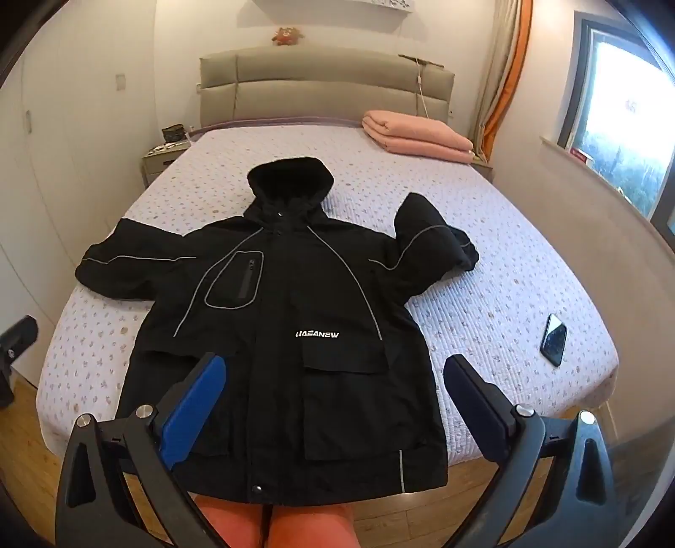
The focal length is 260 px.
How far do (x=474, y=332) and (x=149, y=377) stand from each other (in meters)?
0.671

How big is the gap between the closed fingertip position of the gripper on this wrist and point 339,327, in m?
0.344

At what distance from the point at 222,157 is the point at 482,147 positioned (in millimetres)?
2205

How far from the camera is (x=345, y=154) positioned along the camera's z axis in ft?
3.964

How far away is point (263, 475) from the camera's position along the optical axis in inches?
11.68

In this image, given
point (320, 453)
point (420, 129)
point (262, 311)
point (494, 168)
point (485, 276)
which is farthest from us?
point (494, 168)

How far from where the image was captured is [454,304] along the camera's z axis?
0.576 m

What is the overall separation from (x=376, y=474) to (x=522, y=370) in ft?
1.325

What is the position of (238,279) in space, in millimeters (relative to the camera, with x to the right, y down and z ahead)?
(-211, -3, 526)

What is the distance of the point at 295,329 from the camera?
459 mm

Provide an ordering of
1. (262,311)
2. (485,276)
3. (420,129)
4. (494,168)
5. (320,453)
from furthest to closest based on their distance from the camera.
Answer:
1. (494,168)
2. (420,129)
3. (485,276)
4. (262,311)
5. (320,453)

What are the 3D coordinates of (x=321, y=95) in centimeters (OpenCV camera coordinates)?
(-11.2, -132.2, 151.1)

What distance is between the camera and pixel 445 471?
31.4cm

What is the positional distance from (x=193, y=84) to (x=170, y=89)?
0.224 metres

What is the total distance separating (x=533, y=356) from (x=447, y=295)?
0.285 m

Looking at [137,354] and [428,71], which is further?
[428,71]

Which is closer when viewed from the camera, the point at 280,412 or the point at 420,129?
the point at 280,412

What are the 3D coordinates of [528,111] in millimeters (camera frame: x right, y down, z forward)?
(1579, -1402, 1356)

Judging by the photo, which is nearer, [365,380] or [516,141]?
[365,380]

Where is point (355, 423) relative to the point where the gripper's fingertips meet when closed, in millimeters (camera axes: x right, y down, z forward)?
(28, 186, 235)

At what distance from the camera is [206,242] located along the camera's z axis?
0.592 m

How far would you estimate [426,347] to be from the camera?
1.480ft

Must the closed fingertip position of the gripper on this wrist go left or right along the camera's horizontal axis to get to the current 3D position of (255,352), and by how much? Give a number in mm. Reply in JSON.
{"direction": "left", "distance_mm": 139}

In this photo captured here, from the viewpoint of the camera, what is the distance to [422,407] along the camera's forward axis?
386 millimetres

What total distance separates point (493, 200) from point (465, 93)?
151.6 cm

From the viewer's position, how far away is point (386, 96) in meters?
1.585

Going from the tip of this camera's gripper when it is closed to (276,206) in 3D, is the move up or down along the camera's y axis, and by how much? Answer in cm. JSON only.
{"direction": "up", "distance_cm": 24.4}
